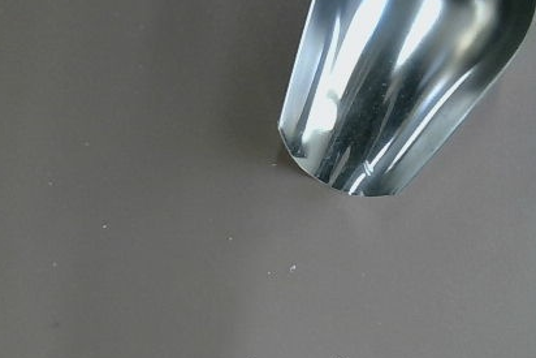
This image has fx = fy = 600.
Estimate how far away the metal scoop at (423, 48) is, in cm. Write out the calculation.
Real span ≈ 9.3 cm
Edges: (311, 7), (498, 75)
Span in the image = √((498 − 311)² + (75 − 7)²) = 199 px
Depth = focal length × real span / span in the image = 600 × 9.3 / 199 = 28.0 cm
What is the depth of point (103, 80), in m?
0.311
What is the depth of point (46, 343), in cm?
31.5
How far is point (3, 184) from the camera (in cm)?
31.4
